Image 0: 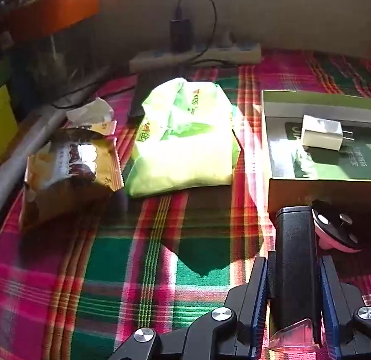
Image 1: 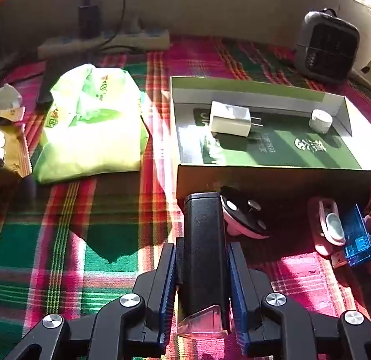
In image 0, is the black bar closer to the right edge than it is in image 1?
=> yes
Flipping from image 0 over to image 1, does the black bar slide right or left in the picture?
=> left
